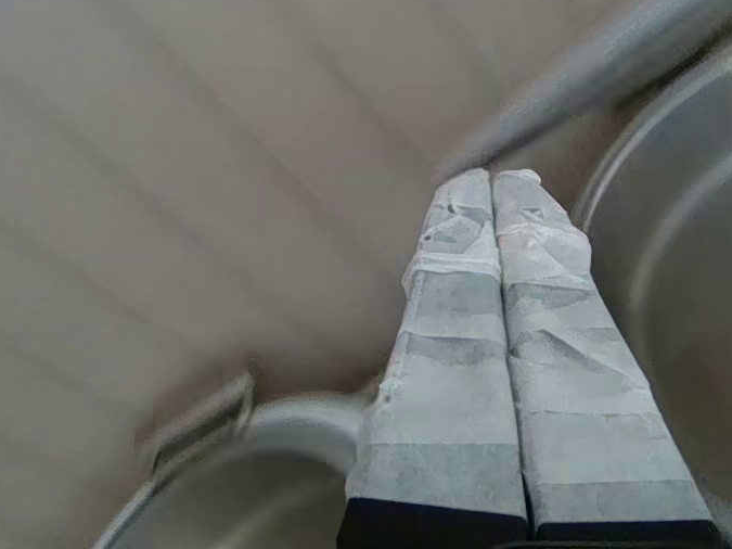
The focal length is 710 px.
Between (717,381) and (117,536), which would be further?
(117,536)

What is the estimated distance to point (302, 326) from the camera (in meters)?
0.556

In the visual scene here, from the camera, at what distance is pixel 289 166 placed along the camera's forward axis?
1.547 feet

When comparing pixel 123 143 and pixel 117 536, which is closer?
pixel 123 143

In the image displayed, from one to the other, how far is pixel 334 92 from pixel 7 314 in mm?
261

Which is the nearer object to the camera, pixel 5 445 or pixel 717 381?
pixel 717 381

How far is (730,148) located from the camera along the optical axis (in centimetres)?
43.8

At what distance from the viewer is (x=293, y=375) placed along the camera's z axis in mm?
584

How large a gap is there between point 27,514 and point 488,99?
48.6cm

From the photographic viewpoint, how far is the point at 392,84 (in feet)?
1.480

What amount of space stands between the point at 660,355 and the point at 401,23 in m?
0.260

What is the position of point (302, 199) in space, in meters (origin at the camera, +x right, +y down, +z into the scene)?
(-0.043, -0.052, 0.489)

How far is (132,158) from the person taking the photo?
1.459 feet

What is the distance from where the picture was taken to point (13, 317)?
0.491 m

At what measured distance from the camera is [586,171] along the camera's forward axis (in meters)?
0.492

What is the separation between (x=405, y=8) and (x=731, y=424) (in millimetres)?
313

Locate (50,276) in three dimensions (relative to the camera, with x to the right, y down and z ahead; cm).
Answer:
(-20.5, 0.0, 48.0)

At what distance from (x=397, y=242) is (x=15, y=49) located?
0.271 m

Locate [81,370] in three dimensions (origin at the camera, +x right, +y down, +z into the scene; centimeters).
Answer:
(-20.3, 6.8, 53.0)

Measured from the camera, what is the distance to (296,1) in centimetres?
40.8

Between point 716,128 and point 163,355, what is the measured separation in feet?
1.379
